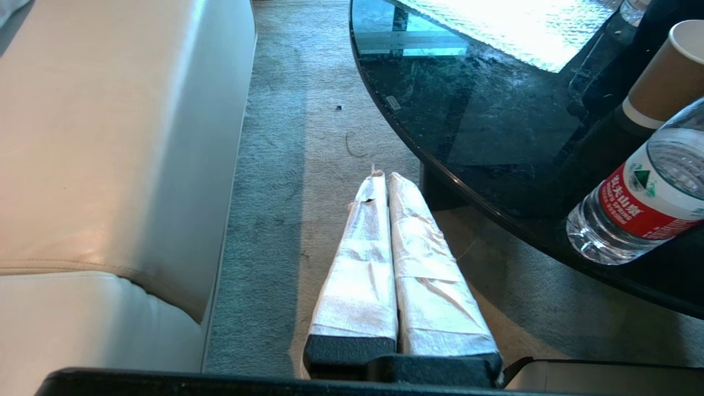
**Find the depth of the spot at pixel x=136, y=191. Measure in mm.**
About 404 mm.

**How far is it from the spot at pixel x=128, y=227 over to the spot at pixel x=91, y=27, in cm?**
About 34.4 cm.

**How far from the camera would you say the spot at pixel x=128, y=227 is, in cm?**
About 38.6 cm.

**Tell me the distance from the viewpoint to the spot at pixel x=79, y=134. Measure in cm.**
About 42.5 cm.

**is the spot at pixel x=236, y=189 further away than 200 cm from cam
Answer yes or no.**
No.

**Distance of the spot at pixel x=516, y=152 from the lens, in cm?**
About 40.9 cm.

